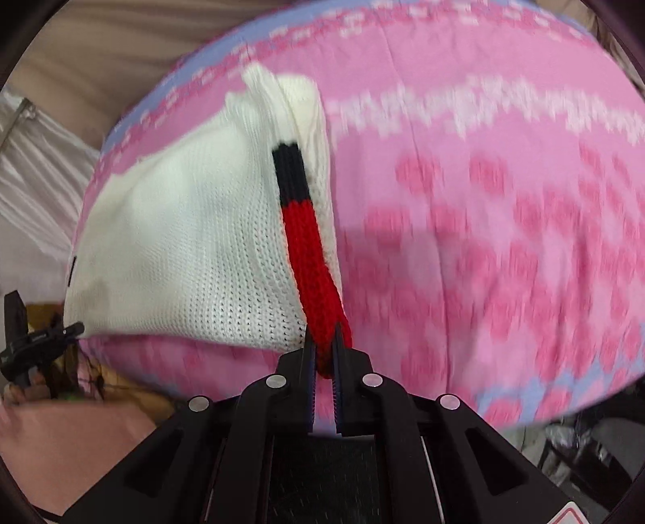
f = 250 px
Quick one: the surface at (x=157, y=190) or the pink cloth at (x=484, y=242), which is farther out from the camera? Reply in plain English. The surface at (x=157, y=190), it's more distant.
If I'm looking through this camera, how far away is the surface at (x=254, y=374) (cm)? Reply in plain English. The camera is 17.4 cm from the surface at (x=254, y=374).
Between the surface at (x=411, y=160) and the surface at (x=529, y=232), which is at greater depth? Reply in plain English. I think the surface at (x=411, y=160).
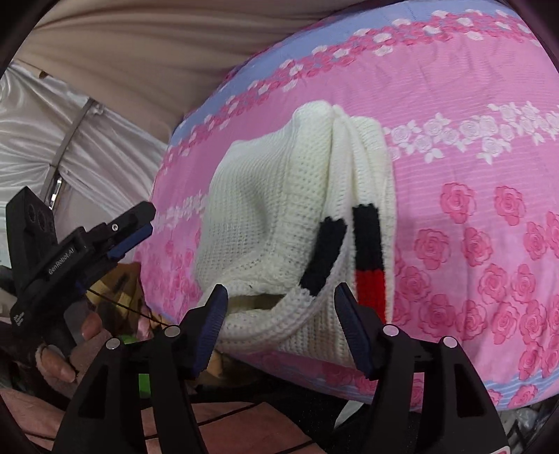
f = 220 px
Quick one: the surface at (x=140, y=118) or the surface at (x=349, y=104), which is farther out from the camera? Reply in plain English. The surface at (x=140, y=118), it's more distant.
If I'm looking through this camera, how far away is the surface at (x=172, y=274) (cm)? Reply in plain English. The camera is 45.0 cm from the surface at (x=172, y=274).
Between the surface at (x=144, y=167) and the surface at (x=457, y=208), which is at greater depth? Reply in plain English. I think the surface at (x=144, y=167).
